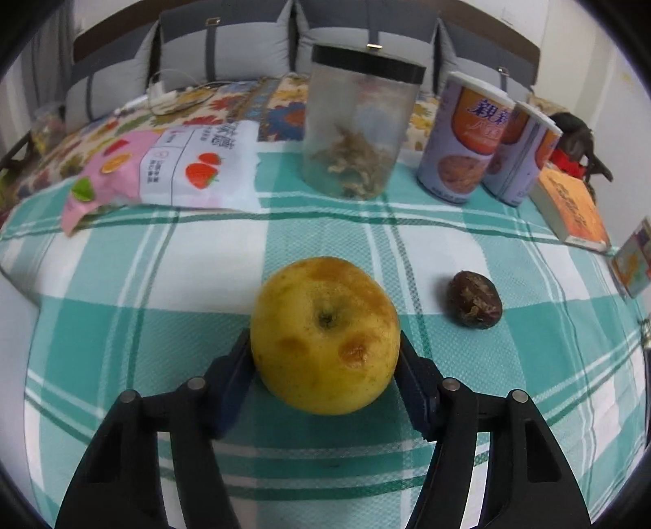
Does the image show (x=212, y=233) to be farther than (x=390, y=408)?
Yes

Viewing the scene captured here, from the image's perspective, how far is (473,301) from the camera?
12.7 centimetres

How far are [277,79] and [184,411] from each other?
0.97 meters

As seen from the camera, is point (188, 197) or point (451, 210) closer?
point (188, 197)

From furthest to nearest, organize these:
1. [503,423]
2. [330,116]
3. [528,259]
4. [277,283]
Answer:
[528,259], [330,116], [277,283], [503,423]

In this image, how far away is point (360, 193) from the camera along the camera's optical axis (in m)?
0.20

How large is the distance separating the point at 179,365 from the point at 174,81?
1.04m

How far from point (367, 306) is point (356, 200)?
13.1 cm

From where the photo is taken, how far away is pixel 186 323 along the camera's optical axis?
0.13 m

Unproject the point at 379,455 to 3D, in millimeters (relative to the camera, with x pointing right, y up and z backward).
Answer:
(28, -90, -96)

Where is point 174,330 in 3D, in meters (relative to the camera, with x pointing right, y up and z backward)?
(-0.087, -0.035, -0.125)

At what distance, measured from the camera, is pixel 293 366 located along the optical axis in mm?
79

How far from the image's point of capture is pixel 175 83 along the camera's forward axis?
0.63m

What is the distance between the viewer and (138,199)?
0.16 metres

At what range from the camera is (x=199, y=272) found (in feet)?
0.49

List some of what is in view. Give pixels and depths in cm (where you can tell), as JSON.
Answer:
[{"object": "bruised yellow apple", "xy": [326, 338], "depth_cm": 8.2}, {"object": "small dark brown wrinkled fruit", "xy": [475, 304], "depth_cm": 12.6}, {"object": "clear jar", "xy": [358, 122]}]

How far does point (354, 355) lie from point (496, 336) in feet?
0.41

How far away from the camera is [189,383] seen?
71mm
